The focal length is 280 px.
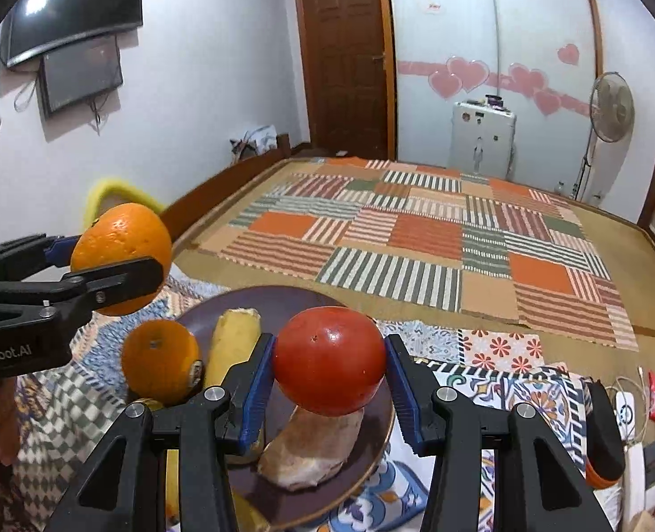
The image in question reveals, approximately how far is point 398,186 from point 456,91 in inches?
45.48

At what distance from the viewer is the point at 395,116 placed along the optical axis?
1.635 metres

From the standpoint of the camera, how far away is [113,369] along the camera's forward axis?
19.5 cm

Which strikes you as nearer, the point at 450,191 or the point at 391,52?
the point at 450,191

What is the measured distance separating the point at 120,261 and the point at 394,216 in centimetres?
70.1

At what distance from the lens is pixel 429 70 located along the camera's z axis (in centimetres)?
136.8

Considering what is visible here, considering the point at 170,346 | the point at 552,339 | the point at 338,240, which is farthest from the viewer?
the point at 338,240

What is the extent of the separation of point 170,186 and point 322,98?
67.52 inches

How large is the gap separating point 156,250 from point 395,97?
6.210ft

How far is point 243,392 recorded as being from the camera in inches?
2.96

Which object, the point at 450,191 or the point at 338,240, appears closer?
the point at 338,240

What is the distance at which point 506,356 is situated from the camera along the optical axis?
36.6 centimetres

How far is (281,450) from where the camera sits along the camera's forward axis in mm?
120

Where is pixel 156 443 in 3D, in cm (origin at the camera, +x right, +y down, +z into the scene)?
(-4.9, 5.1, 5.6)

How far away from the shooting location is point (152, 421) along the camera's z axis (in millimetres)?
59

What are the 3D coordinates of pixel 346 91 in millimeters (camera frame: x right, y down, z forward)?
(169, -1587, 2148)

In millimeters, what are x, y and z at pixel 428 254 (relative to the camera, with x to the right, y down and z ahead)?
(226, -27, 591)

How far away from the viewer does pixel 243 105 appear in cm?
169.0

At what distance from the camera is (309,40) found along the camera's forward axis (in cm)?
191.9

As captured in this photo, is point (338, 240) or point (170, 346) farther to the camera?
point (338, 240)

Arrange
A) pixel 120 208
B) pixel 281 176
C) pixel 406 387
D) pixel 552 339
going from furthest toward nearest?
pixel 281 176, pixel 552 339, pixel 120 208, pixel 406 387

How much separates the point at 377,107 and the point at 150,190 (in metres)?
1.950

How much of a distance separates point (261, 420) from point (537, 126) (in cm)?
206.3
